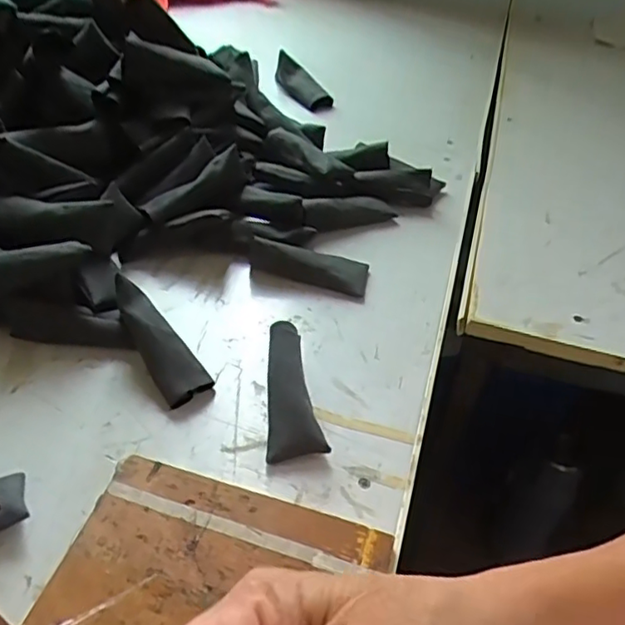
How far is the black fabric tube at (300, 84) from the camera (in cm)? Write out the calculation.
Edge pixels: (278, 53), (332, 106)
Real size ≈ 9.9 cm
Apparent size = √((332 - 278)² + (106 - 53)²) = 76 px
Focal length ≈ 610 px
Depth = focal length × real size / apparent size = 610 × 9.9 / 76 = 79.5 cm
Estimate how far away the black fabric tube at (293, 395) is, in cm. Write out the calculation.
Edge pixels: (272, 323), (299, 456)
Real size ≈ 9.7 cm
Apparent size = √((299 - 272)² + (456 - 323)²) = 136 px
Depth = focal length × real size / apparent size = 610 × 9.7 / 136 = 43.5 cm
